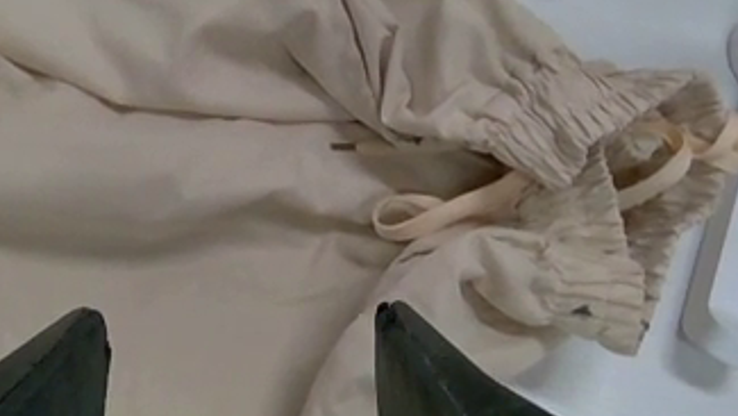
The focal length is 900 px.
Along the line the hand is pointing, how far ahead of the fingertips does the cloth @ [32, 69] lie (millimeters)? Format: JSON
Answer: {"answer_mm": 209}
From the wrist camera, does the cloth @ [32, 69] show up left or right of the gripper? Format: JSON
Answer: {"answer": "left"}
